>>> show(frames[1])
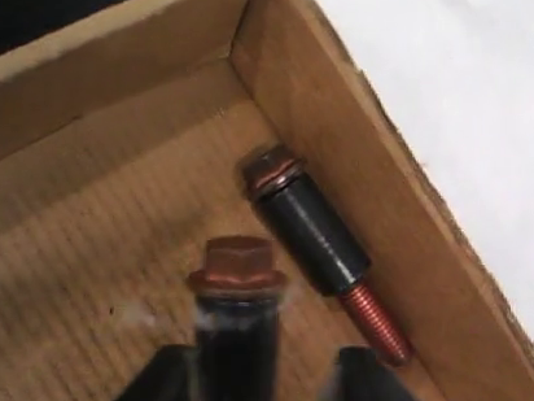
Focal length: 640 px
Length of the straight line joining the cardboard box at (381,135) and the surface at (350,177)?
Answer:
Roughly 19 millimeters.
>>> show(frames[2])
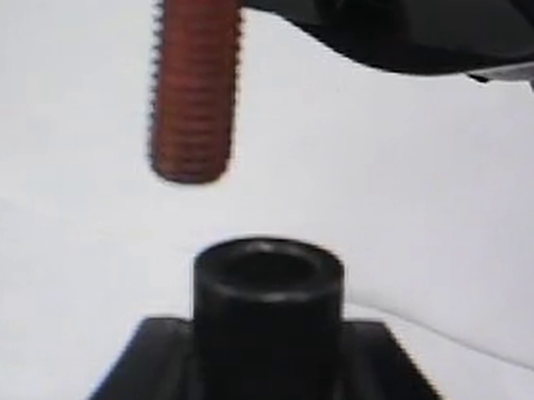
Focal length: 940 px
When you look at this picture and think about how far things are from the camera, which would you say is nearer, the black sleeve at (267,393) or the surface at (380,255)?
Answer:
The black sleeve at (267,393).
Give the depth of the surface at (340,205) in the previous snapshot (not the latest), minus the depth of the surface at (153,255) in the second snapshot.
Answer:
-604 millimeters.
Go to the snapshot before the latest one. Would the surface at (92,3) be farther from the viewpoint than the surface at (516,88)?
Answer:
No.
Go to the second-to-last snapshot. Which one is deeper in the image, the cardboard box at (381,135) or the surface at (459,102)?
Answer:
The surface at (459,102).
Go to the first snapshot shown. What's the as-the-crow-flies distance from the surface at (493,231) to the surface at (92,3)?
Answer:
Roughly 150 millimeters.
